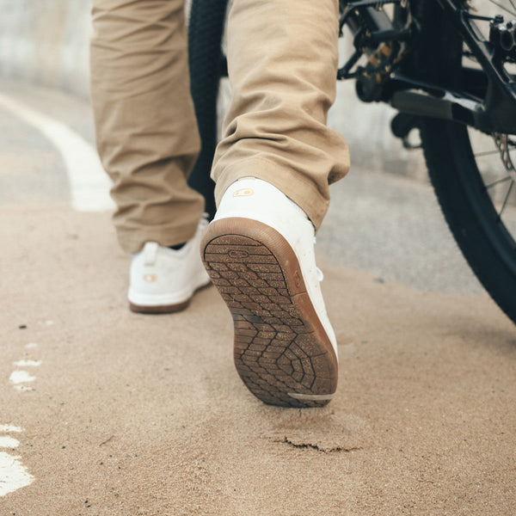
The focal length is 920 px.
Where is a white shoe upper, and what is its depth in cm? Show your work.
Position in the image: (284, 224)
Opposite edges: (242, 179), (337, 354)
Size in pixels = sqrt((337 - 242)^2 + (354 - 179)^2) = 199 px
True size ≈ 22.1 cm
Depth = focal length * true size / size in pixels = 920 * 22.1 / 199 = 102.2 cm
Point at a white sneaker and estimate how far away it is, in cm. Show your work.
Position in the image: (272, 294)
Opposite edges: (242, 179), (303, 406)
Size in pixels = sqrt((303 - 242)^2 + (406 - 179)^2) = 235 px
True size ≈ 26.5 cm
Depth = focal length * true size / size in pixels = 920 * 26.5 / 235 = 103.7 cm
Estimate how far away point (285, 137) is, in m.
1.049
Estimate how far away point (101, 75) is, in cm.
147.8
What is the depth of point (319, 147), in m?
1.082
